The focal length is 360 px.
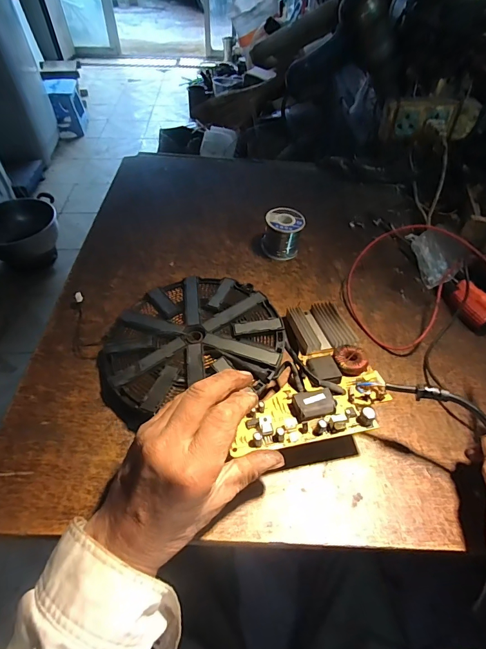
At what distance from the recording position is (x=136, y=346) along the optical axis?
14.62 inches

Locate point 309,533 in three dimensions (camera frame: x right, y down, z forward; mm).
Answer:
(55, 172, 296)

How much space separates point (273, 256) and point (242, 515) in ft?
1.093

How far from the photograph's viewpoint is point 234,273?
0.480m

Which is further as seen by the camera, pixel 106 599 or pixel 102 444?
pixel 102 444

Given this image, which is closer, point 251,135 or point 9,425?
point 9,425

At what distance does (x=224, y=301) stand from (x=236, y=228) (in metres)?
0.181

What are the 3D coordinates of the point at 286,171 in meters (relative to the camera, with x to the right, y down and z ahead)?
(0.082, -0.286, 0.676)

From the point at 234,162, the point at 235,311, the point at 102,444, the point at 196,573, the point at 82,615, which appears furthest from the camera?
the point at 234,162

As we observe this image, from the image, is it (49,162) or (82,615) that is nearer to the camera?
(82,615)

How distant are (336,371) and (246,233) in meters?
0.274

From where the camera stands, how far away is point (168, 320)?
0.391m

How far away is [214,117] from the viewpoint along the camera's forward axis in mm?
2372

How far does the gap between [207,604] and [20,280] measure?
137.1 cm

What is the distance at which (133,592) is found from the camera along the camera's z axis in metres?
0.240

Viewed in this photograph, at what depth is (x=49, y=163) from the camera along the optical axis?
2.280 meters

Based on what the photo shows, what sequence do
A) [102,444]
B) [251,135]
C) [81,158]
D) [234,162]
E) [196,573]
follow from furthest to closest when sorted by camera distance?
[81,158]
[251,135]
[234,162]
[196,573]
[102,444]

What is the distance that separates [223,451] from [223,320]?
17.2cm

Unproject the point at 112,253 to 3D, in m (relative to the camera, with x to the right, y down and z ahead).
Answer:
(-0.176, -0.096, 0.486)

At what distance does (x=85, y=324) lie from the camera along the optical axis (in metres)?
0.411

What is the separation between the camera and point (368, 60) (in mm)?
530

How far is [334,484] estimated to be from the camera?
0.321 metres

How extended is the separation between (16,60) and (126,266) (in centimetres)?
230.3
